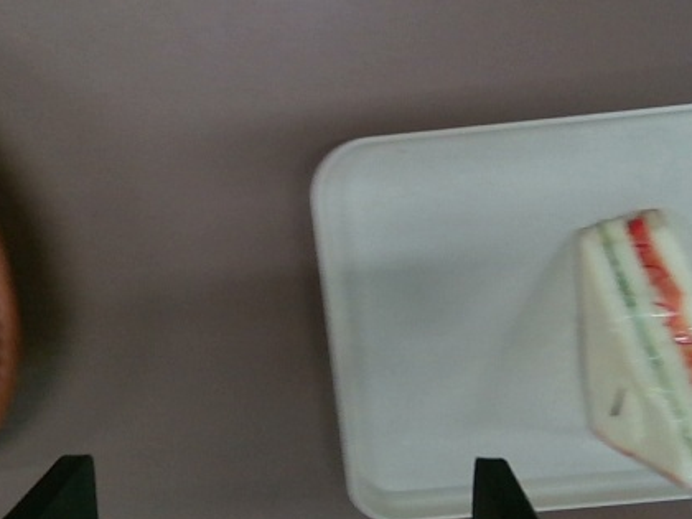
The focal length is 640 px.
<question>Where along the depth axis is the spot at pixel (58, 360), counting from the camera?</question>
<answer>~409 mm.</answer>
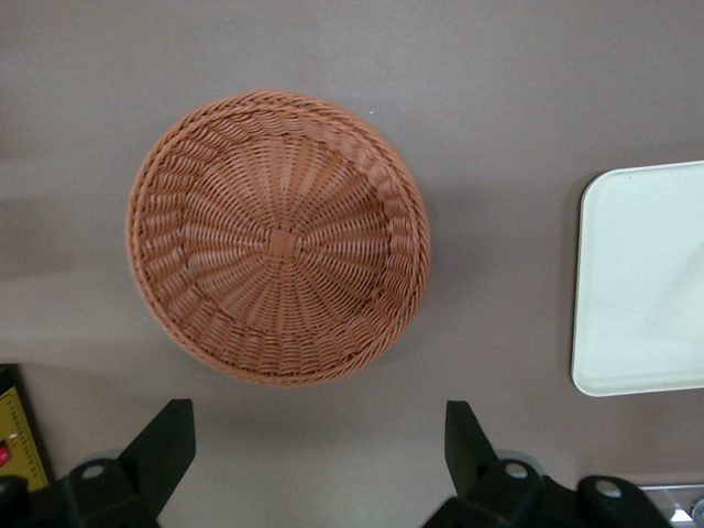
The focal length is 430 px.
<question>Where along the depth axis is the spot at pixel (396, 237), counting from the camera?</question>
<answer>~428 mm.</answer>
